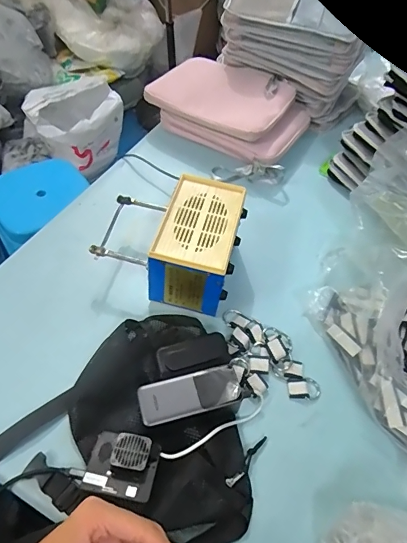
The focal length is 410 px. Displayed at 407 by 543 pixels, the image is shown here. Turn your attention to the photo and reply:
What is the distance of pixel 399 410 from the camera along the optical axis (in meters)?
0.54

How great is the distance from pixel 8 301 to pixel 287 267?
461 mm

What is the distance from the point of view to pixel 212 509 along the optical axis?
472mm

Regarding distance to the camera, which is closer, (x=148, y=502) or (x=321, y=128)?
(x=148, y=502)

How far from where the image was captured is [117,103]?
1704 millimetres

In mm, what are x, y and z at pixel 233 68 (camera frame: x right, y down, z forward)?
(70, -475, 949)

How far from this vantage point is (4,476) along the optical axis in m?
0.48

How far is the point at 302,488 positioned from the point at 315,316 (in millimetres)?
257

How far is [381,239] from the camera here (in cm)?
74.5

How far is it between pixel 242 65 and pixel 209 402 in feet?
2.62

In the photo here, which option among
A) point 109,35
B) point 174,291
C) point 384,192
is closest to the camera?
point 174,291

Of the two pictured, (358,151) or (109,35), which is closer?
(358,151)

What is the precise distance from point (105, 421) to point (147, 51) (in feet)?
6.61

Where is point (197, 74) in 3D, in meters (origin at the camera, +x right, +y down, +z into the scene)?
(-0.014, -0.458, 0.941)

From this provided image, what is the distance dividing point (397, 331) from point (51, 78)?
1.86 metres

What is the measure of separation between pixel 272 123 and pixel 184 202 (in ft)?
1.12

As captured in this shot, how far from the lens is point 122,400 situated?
545 millimetres

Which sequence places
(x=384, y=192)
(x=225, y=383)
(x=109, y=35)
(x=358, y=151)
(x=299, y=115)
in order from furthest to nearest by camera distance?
(x=109, y=35)
(x=299, y=115)
(x=358, y=151)
(x=384, y=192)
(x=225, y=383)

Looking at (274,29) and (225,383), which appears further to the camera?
(274,29)

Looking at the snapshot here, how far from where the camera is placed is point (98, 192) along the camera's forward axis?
782 millimetres

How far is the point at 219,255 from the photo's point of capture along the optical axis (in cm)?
56.2

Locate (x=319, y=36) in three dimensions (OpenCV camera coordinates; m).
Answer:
(0.246, -0.500, 0.862)

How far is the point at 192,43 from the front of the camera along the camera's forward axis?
243.1cm
